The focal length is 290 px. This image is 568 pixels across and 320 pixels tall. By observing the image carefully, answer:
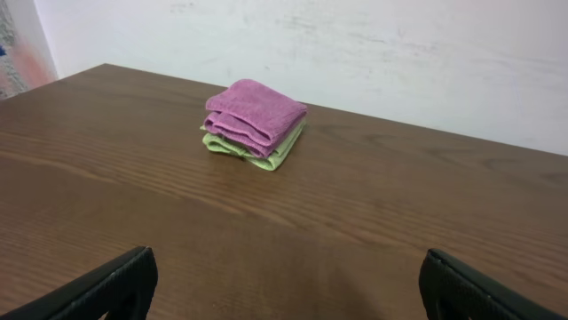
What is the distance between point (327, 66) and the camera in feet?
1.977

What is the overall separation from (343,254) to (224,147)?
0.216 m

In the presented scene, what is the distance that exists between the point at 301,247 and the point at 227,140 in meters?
0.182

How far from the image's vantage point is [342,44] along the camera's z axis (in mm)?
577

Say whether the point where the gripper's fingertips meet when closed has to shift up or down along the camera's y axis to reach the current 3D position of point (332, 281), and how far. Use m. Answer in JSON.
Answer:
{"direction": "down", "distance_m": 0.081}

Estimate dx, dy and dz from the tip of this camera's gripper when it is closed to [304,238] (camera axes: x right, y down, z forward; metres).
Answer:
(0.021, 0.051, 0.218)

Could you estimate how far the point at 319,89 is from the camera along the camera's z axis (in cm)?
63.0

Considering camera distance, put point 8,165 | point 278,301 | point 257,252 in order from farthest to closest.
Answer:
1. point 8,165
2. point 257,252
3. point 278,301

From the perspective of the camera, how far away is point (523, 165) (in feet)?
1.673

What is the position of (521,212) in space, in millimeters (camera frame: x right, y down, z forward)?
(328, 72, 398)

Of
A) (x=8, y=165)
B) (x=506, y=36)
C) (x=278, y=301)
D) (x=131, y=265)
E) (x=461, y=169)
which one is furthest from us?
(x=506, y=36)

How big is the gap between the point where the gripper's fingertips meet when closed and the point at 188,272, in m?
0.201

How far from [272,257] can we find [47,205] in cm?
24.7

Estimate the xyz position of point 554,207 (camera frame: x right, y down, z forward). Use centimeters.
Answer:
(39.0, 6.9, 41.6)

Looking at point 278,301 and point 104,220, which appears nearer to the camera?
point 278,301

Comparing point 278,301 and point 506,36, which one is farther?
point 506,36

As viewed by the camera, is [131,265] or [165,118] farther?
[165,118]

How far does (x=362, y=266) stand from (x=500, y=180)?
32.4cm

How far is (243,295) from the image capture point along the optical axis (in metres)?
0.251

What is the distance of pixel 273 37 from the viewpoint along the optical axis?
599 mm

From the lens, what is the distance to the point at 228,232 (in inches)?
12.09

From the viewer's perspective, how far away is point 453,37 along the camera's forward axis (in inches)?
20.80

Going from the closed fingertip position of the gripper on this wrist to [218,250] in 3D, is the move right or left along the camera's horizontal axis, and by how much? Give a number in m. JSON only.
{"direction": "left", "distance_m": 0.067}

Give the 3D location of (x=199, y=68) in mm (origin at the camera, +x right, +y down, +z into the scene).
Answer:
(-203, -214, 667)

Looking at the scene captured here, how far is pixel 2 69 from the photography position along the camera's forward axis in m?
0.662

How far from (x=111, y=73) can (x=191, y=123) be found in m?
0.293
